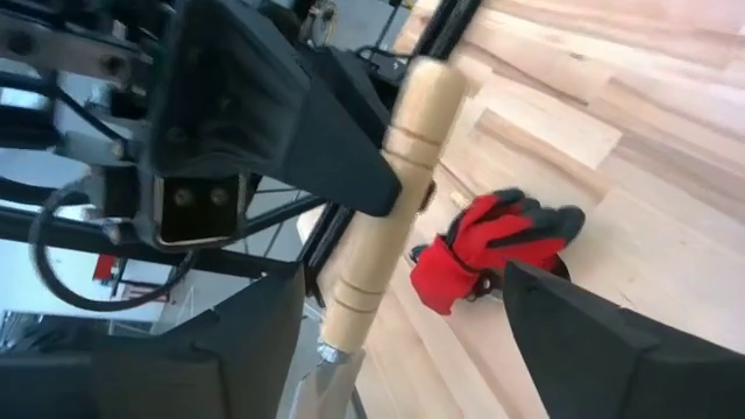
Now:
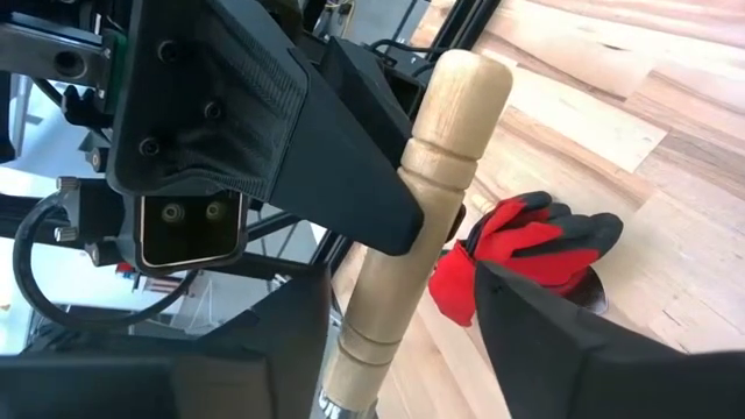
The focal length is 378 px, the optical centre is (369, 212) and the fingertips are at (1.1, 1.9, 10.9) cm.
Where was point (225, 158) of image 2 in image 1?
[240, 144]
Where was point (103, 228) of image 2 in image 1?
[123, 210]
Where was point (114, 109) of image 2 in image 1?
[148, 104]
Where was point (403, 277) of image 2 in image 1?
[386, 236]
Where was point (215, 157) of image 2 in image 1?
[232, 143]
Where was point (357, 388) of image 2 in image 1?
[348, 332]
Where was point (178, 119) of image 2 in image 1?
[201, 112]
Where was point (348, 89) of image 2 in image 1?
[341, 89]
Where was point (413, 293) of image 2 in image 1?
[395, 250]
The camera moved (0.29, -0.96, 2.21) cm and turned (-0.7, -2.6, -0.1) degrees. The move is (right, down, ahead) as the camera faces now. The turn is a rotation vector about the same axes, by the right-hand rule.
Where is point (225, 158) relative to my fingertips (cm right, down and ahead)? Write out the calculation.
Match in image 1: (240, 144)
Lens distortion: small
With the camera's turn undone = (240, 144) rotated by (0.7, 2.6, 0.1) degrees = (259, 140)
Parallax in x = 259 - 225 = 34 px
Pixels from centre = 259 - 369 = -110 px
Depth = (focal length * move right - pixels from centre * move ahead) / parallax = (378 * 0.29 - (-110) * 2.21) / 34 = (109.62 - (-243.1)) / 34 = 352.72 / 34 = 10.4 cm
Right of the camera = (x - centre x) * depth / focal length = (225 - 369) * 10.4 / 378 = -4.0 cm
Down from the camera = (y - centre y) * depth / focal length = (158 - 212) * 10.4 / 378 = -1.5 cm
Offset = (right, down, depth) - fingertips = (-4.0, -1.5, 10.4) - (1.1, 1.9, 10.9) = (-5.1, -3.4, -0.5) cm
Would the fingertips close on that exact spot? no
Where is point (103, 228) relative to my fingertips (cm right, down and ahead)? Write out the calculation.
Match in image 1: (123, 210)
Lens distortion: small
With the camera's turn undone = (123, 210) rotated by (0.7, 2.6, 0.1) degrees = (147, 205)
Parallax in x = 147 - 103 = 44 px
Pixels from centre = 147 - 369 = -222 px
Depth = (focal length * move right - pixels from centre * move ahead) / parallax = (378 * 0.29 - (-222) * 2.21) / 44 = (109.62 - (-490.62)) / 44 = 600.24 / 44 = 13.6 cm
Right of the camera ~ -9.7 cm
Down from the camera ~ 0.6 cm
Offset = (right, down, depth) - fingertips = (-9.7, 0.6, 13.6) - (1.1, 1.9, 10.9) = (-10.8, -1.3, 2.7) cm
Would the fingertips close on that exact spot? no
